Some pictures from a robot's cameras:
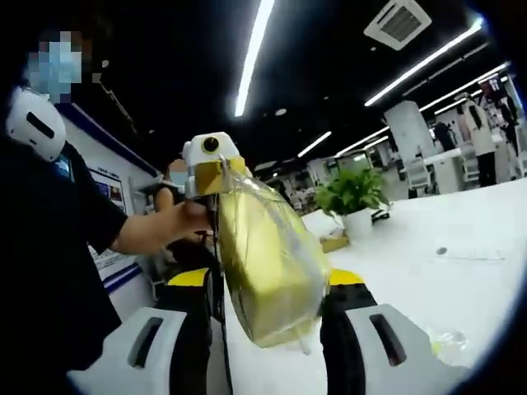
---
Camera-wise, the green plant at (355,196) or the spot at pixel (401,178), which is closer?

green plant at (355,196)

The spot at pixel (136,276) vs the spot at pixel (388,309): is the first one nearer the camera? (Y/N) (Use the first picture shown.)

N.

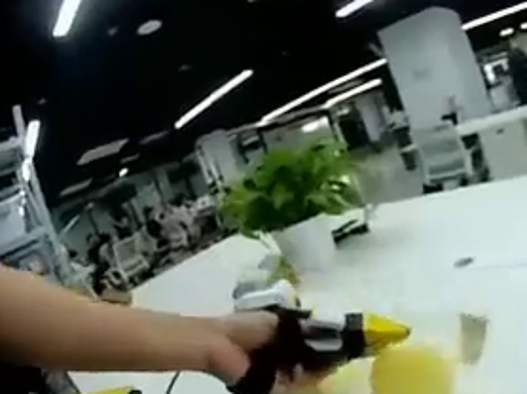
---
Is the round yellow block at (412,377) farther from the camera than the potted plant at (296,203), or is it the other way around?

potted plant

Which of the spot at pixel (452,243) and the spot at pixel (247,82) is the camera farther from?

spot at pixel (247,82)

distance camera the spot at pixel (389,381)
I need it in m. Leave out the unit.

0.33

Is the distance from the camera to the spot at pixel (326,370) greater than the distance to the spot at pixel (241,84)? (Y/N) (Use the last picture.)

N.

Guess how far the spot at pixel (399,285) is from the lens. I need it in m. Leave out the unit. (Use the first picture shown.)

0.28

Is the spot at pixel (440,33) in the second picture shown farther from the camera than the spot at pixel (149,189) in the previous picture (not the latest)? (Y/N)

Y.

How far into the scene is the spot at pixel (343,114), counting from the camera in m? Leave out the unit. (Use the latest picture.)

5.55

